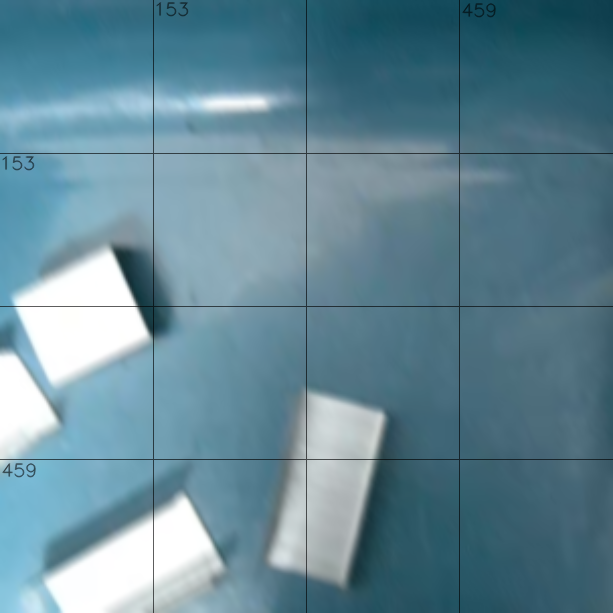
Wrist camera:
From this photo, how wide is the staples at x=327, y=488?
1.3 centimetres.
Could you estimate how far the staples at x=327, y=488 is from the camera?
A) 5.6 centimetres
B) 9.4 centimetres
B
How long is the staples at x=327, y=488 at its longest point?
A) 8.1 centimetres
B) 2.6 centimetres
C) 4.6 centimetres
B
